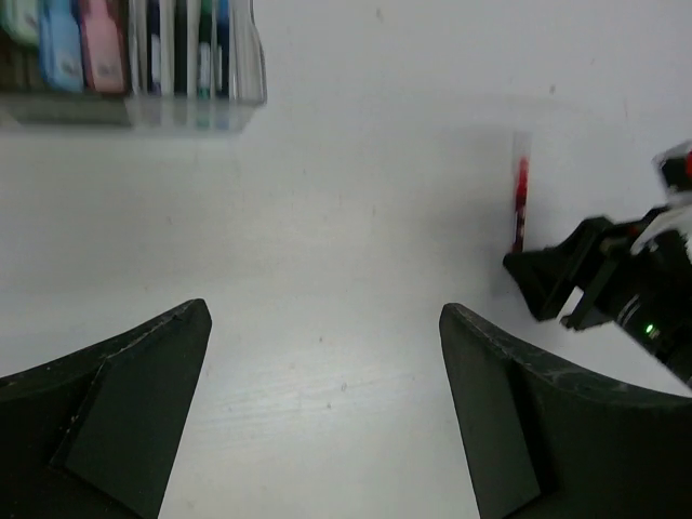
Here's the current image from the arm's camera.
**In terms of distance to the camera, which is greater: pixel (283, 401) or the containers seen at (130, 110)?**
Pixel (283, 401).

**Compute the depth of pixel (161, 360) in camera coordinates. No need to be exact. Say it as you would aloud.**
Eleven centimetres.

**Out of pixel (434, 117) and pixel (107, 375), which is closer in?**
Pixel (107, 375).

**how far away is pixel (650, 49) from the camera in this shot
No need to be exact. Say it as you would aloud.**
Fifty centimetres.

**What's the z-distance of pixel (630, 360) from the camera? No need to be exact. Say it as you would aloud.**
Forty-seven centimetres.

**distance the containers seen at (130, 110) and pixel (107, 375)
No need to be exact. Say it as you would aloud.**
Twenty-four centimetres.

